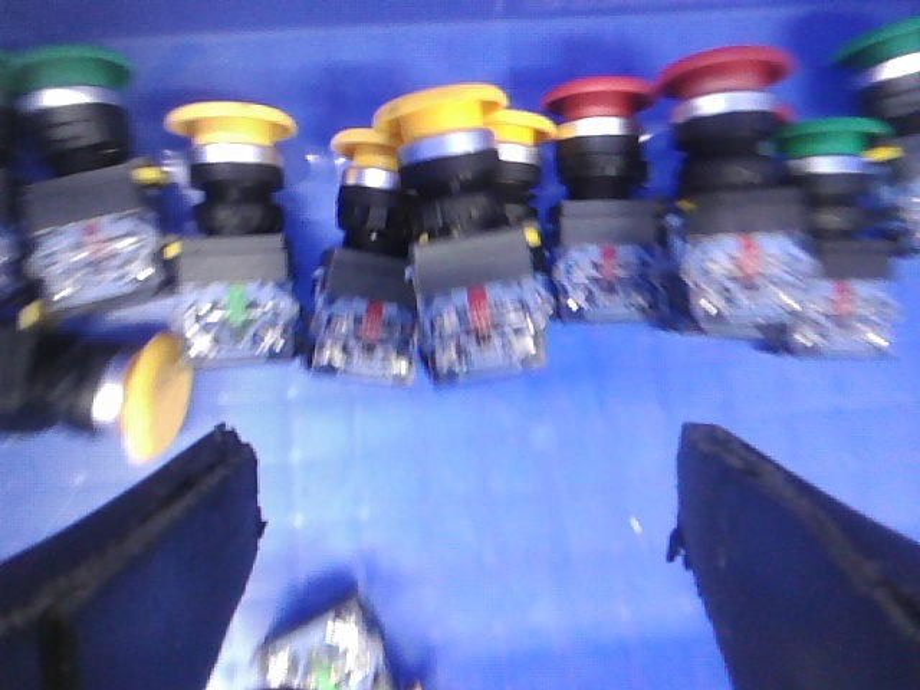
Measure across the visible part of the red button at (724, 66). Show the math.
Physical size ~ 1.1 cm
Endpoints: (722, 48), (727, 90)
Size in the image = sqrt((727 - 722)**2 + (90 - 48)**2) = 42 px
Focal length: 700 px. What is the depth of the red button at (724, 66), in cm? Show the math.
Distance from the camera = focal length * physical size / size in the image = 700 * 1.1 / 42 = 18.3 cm
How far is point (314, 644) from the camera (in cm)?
21.5
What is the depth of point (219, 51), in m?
0.234
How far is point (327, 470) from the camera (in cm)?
23.8
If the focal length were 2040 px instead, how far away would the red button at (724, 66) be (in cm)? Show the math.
Distance from the camera = focal length * physical size / size in the image = 2040 * 1.1 / 42 = 53.4 cm
